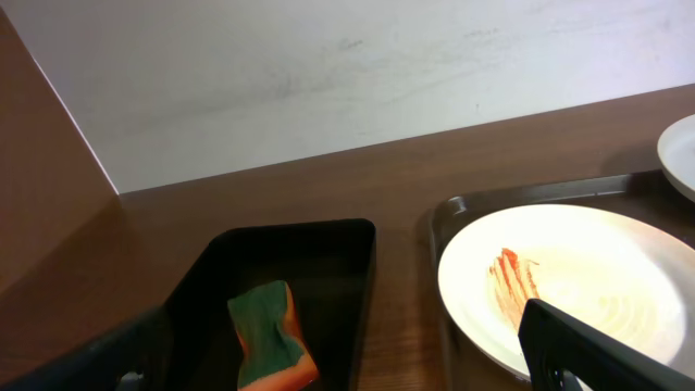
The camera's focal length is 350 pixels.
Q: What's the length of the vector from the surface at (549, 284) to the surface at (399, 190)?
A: 220 mm
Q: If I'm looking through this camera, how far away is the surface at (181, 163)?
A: 668 mm
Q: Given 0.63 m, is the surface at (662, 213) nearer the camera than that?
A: yes
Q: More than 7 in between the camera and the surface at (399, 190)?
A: yes
